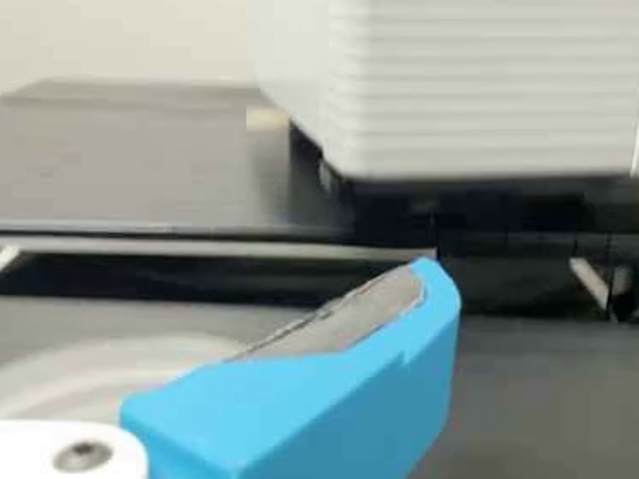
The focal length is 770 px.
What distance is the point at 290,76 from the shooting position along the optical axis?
42.0cm

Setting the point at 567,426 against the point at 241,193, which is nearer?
the point at 567,426

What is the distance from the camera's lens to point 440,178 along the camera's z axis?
31.7 centimetres

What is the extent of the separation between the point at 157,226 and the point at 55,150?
0.690 ft

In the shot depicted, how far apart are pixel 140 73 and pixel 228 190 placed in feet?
1.954

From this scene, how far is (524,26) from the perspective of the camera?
292 millimetres

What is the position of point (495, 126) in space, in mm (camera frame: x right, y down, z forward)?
(70, -45, 307)

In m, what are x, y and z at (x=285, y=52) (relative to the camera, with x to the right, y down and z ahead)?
(-0.019, -0.104, 0.425)

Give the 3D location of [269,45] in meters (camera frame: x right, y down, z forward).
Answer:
(-0.032, -0.122, 0.482)

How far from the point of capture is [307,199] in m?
0.455

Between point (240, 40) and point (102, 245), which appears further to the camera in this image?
point (240, 40)

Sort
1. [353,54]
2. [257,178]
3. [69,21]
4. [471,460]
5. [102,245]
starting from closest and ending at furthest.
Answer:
1. [471,460]
2. [353,54]
3. [102,245]
4. [257,178]
5. [69,21]

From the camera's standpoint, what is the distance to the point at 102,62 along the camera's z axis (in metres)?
1.008

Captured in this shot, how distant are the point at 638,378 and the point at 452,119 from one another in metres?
0.116

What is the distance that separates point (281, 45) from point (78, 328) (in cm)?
21.6

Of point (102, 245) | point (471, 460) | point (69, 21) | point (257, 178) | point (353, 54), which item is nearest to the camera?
point (471, 460)

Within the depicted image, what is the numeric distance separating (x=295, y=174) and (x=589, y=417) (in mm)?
316

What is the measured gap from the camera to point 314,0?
32.9 cm

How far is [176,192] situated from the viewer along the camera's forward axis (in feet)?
1.548

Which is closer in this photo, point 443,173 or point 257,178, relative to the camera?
point 443,173

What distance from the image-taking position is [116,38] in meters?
0.996

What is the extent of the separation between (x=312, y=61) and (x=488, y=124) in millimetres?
87

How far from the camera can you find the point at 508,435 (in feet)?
0.719
